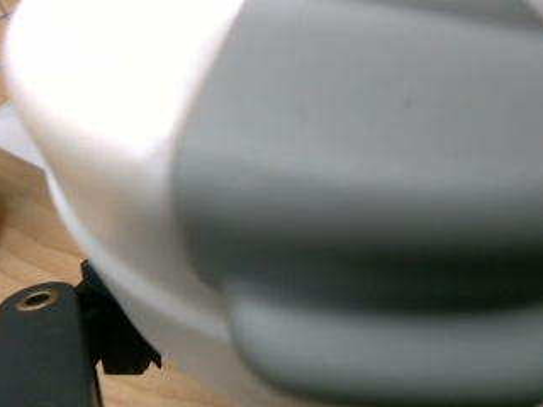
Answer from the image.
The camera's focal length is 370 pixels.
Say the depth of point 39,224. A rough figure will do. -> 0.22 m.
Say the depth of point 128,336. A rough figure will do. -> 0.09 m.
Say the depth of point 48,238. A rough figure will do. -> 0.21 m.
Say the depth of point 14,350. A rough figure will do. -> 0.06 m.
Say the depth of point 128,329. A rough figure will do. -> 0.09 m.
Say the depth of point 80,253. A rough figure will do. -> 0.20 m.
